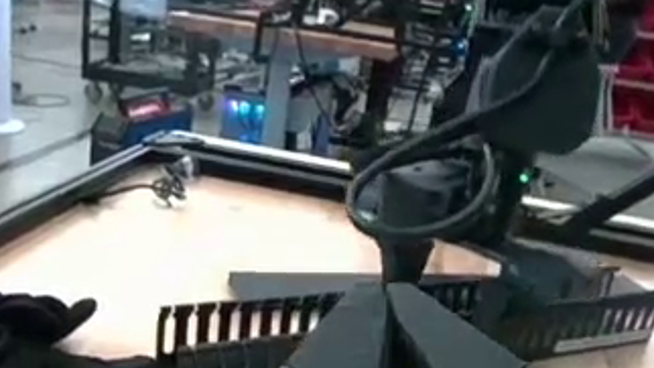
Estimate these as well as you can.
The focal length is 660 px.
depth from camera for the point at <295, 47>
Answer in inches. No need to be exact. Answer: It's roughly 71 inches from the lens.
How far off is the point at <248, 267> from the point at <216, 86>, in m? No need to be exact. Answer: Around 2.07 metres.
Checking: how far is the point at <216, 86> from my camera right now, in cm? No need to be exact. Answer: About 255 centimetres from the camera.
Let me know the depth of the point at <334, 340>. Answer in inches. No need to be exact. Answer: Its depth is about 3 inches.
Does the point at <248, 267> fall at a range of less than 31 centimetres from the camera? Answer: no
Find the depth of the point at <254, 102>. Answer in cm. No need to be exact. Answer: 203 centimetres, roughly.
